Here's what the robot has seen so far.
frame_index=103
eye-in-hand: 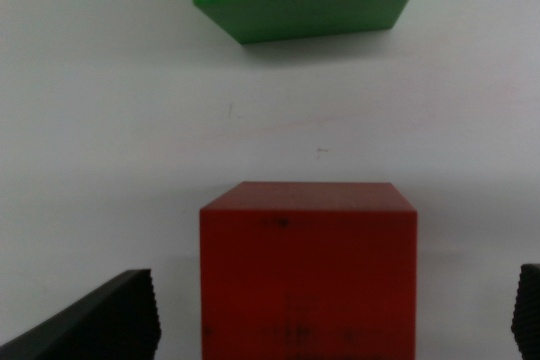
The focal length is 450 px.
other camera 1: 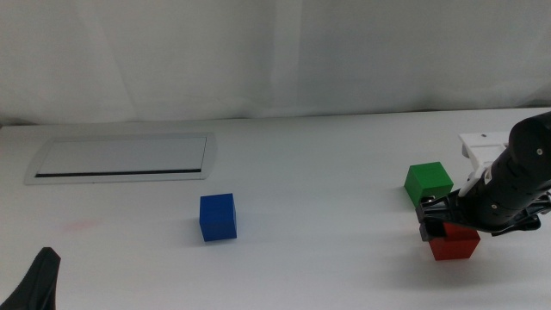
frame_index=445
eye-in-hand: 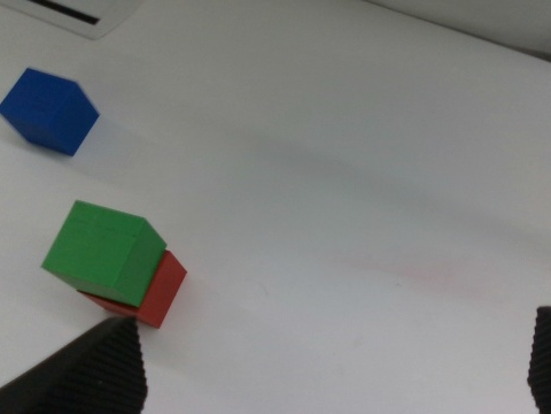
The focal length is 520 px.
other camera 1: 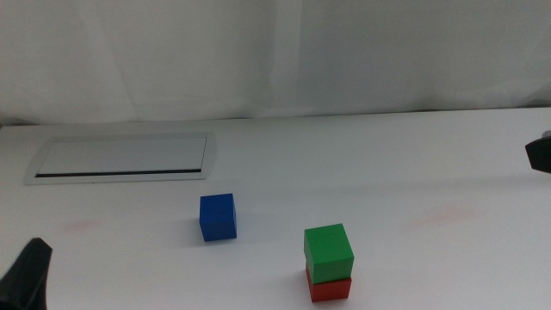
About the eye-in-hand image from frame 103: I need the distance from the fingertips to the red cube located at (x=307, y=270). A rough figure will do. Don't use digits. Thirty millimetres
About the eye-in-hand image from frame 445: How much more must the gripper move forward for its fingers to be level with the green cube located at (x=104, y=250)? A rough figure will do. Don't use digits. One hundred ninety-four millimetres
